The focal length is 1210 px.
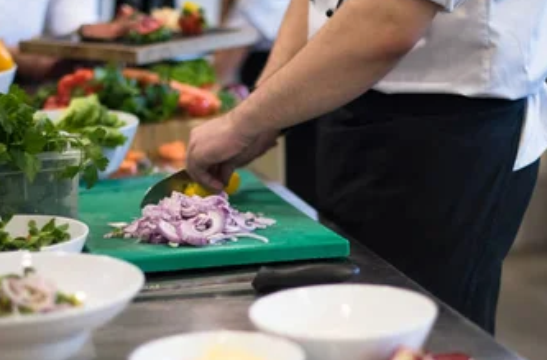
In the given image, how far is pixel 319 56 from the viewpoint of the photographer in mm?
1742

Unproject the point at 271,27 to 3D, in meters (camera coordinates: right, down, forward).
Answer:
(-0.01, -0.55, 4.36)

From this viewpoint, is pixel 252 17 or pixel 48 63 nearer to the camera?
pixel 48 63

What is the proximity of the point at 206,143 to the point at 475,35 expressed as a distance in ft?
1.49

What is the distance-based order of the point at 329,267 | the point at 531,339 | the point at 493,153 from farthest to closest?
the point at 531,339
the point at 493,153
the point at 329,267

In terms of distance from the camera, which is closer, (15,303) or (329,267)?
(15,303)

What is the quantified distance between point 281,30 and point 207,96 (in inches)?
22.1

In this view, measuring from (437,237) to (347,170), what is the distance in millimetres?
206

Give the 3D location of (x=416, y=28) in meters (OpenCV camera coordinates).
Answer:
(0.20, -0.21, 1.71)

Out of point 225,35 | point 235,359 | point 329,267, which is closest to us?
point 235,359

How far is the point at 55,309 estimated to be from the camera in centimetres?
122

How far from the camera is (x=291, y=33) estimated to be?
233 centimetres

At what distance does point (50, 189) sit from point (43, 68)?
1608 mm

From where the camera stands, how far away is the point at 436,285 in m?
2.00

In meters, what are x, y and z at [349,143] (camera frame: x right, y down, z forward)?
(0.13, -0.06, 2.07)

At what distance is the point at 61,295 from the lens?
4.14ft

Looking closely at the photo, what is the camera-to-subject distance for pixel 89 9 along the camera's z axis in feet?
12.2

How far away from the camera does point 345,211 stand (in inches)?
82.0

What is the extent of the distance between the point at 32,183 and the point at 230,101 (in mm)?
1303

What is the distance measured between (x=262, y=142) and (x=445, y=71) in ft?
1.05

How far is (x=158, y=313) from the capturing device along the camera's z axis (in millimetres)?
1512

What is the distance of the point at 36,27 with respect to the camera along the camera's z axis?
364 cm

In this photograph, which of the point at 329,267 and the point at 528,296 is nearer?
the point at 329,267
